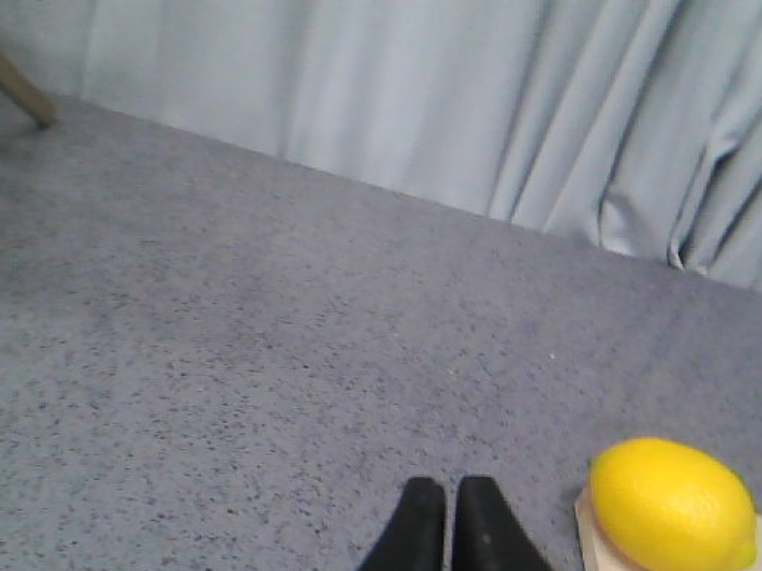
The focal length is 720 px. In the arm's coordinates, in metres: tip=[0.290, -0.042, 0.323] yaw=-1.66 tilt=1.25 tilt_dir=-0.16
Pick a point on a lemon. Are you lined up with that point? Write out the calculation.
Lemon: at (673, 507)
Spot straight below the gripper: below the picture
Offset right in the picture ≈ 0.152 m
Offset up in the picture ≈ 0.147 m
Picture right, in the arm's axes = (cos(yaw), sin(yaw)) = (cos(-1.66), sin(-1.66)) = (-0.089, -0.996)
Picture up, in the arm's axes = (-sin(yaw), cos(yaw)) = (0.996, -0.089)
Move = offset right × picture right + offset up × picture up = 0.152 × (-0.089, -0.996) + 0.147 × (0.996, -0.089) = (0.133, -0.164) m
Target = tip + move = (0.290, -0.042) + (0.133, -0.164) = (0.423, -0.206) m
Distance to move = √(0.133² + (-0.164)²) = 0.211 m
Lined up (within 0.02 m)? 0.211 ≥ 0.02, so no
